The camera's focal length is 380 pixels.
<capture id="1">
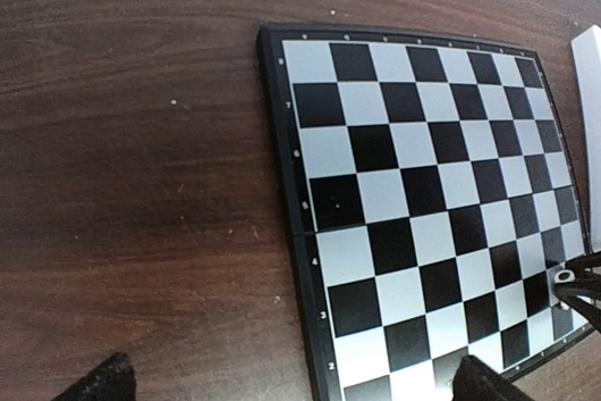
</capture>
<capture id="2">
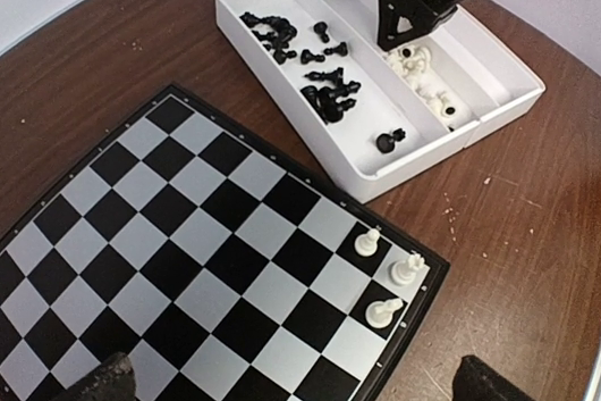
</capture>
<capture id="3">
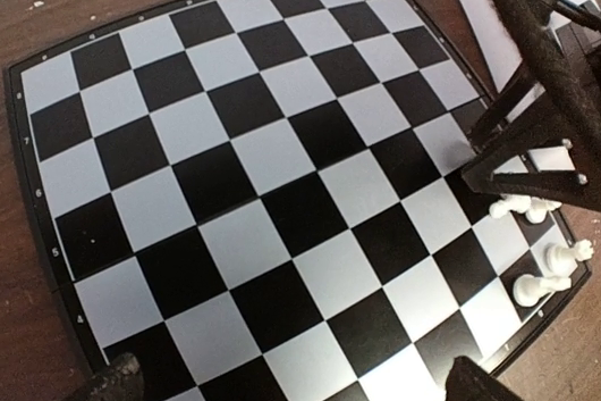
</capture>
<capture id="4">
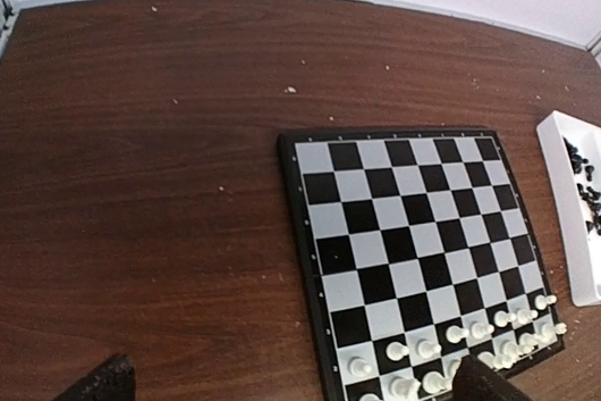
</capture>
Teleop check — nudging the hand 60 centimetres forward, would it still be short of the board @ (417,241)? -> Nope
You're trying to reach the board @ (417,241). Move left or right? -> Right
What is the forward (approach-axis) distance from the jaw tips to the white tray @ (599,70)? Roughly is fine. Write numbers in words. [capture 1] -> Twenty-eight centimetres
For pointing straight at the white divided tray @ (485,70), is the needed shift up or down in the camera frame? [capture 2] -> Up
